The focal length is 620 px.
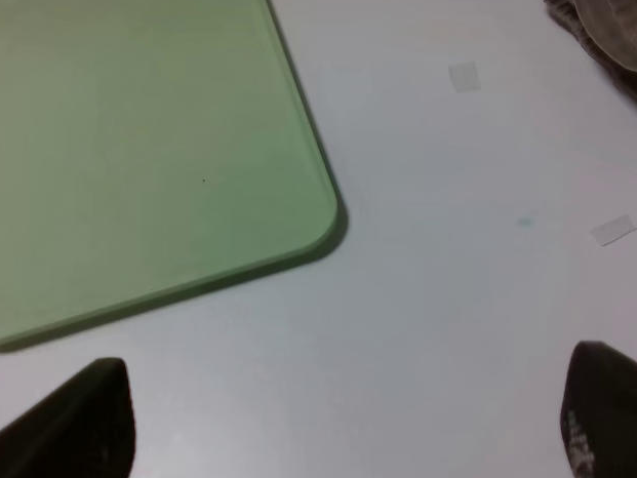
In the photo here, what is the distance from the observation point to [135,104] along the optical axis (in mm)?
485

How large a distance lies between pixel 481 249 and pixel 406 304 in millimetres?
59

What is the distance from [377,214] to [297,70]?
0.502 ft

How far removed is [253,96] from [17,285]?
0.21m

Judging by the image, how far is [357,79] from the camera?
1.571ft

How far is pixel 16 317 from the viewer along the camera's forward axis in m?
0.40

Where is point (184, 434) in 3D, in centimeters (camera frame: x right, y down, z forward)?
(-7.5, 10.9, 34.9)

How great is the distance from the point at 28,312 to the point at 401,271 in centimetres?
23.8

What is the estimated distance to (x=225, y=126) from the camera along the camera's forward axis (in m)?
0.46

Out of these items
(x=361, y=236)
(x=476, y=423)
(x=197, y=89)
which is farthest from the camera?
(x=197, y=89)

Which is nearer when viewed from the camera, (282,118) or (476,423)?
(476,423)

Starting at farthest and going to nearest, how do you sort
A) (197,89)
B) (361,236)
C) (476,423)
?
(197,89) → (361,236) → (476,423)

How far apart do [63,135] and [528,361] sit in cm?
36.5

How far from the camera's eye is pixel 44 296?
40.3cm

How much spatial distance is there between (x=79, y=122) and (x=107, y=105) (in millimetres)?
25

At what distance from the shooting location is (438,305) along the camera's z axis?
37.2 cm

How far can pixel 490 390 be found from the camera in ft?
1.12

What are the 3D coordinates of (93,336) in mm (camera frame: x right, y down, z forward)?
(-139, 61, 389)

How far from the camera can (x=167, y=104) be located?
0.48 m

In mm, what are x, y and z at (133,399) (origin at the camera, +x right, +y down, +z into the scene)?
(-107, 93, 363)

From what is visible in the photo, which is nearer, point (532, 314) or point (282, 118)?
point (532, 314)

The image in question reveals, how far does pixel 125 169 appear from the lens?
17.78 inches

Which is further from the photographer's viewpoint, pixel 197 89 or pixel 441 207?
pixel 197 89
